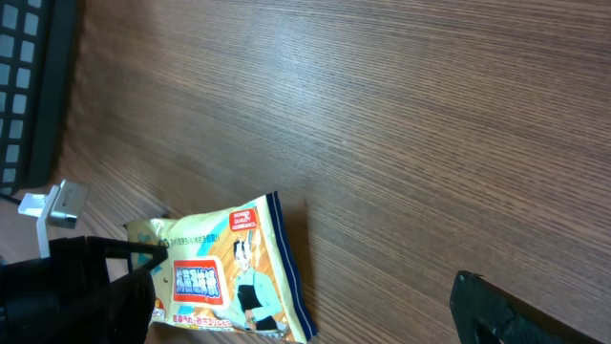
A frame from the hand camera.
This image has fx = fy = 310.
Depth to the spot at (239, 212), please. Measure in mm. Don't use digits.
Two hundred ninety-one millimetres
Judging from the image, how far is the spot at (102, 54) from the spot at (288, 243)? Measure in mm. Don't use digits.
Three hundred seventy-one millimetres
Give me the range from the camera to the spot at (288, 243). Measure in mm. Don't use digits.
Two hundred ninety-one millimetres
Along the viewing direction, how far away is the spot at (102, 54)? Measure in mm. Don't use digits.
Four hundred twenty-two millimetres
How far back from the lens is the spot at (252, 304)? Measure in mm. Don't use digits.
Two hundred eighty-seven millimetres
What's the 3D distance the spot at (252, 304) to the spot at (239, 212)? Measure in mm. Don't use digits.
Eighty-six millimetres
